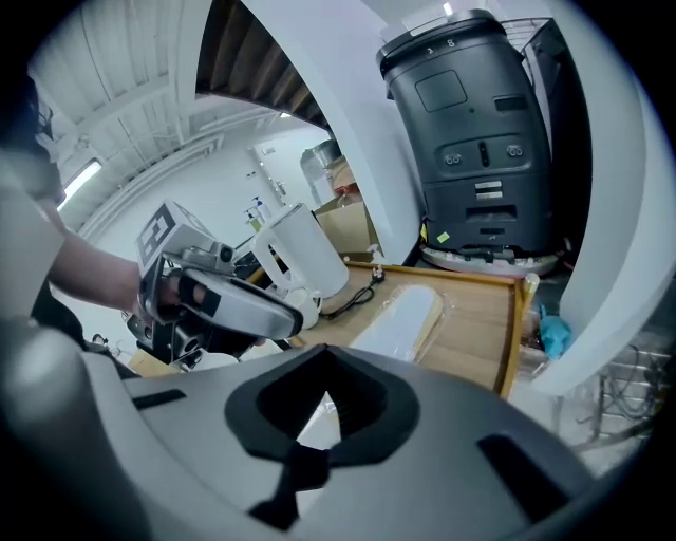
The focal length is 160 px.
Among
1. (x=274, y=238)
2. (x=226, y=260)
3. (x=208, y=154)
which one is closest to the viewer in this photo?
(x=226, y=260)

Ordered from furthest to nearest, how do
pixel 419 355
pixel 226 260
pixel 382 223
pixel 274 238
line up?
pixel 382 223 > pixel 274 238 > pixel 419 355 > pixel 226 260

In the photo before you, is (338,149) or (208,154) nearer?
(338,149)

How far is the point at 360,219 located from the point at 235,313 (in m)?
0.775

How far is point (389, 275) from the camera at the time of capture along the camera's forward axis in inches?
15.61

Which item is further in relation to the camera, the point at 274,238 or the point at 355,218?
the point at 355,218

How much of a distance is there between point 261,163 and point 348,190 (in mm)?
2632

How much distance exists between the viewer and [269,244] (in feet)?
1.200

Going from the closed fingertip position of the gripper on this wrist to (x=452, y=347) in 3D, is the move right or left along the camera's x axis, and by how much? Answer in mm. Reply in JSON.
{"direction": "right", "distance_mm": 194}

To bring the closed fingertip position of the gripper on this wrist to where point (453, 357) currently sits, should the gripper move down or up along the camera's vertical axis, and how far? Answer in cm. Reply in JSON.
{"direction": "down", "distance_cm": 7.7}

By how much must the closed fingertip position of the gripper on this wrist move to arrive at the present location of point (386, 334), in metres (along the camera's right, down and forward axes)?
(0.099, 0.053, 0.138)

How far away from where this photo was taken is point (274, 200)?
2984mm

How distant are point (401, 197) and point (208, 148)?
130.58 inches

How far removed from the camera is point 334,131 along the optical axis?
0.549m

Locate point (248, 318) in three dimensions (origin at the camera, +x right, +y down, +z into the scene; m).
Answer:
(-0.054, 0.033, 0.098)

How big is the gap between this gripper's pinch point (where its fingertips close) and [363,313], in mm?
261

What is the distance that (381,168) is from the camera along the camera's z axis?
2.075 ft

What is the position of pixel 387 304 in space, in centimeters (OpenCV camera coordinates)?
(12.4, 7.6, 33.3)

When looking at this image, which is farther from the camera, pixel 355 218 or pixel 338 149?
pixel 338 149

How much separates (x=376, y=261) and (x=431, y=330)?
52.0cm

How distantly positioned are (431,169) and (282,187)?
3155 mm

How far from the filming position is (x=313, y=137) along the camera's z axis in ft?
10.327

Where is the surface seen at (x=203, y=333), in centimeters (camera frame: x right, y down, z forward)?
(-12.7, 6.3, 12.9)

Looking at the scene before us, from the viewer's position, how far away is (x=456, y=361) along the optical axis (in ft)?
0.579

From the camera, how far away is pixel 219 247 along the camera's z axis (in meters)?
0.162

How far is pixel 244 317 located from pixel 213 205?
328.3 cm

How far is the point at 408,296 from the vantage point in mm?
292
